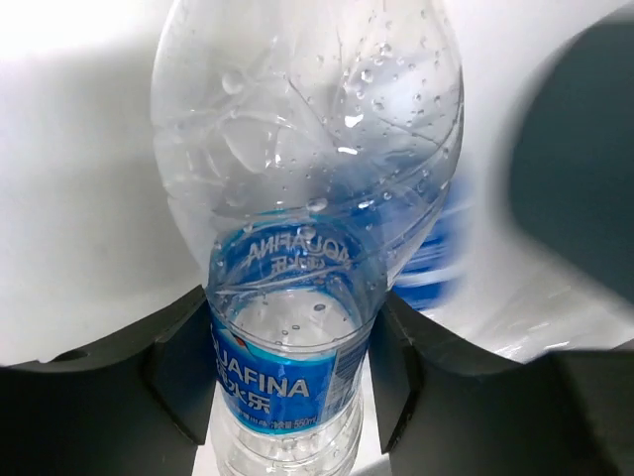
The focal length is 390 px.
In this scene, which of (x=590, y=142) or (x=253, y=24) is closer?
(x=253, y=24)

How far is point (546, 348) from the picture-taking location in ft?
1.368

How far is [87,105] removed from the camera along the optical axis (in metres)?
0.141

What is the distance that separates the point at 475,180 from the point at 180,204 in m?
0.177

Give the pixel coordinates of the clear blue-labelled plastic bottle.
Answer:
[297,247]

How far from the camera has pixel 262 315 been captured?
9.9 cm

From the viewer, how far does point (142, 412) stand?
0.244 feet

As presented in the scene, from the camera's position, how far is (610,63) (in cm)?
19.4

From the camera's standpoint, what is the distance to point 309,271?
0.326ft

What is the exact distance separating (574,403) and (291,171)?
153mm

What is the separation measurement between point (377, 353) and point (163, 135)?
0.386ft

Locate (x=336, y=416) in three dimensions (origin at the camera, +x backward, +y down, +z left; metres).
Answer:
(-0.121, 0.055, -0.008)

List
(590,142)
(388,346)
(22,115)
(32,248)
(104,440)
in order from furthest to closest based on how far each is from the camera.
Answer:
(590,142) > (32,248) > (22,115) > (388,346) > (104,440)

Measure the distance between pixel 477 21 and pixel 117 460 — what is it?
221mm

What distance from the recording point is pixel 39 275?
165 mm

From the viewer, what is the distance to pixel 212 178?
17.0 cm

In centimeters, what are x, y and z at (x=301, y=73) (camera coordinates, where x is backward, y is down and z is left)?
(-16.2, -7.0, 0.3)

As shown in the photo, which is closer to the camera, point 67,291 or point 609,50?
point 67,291
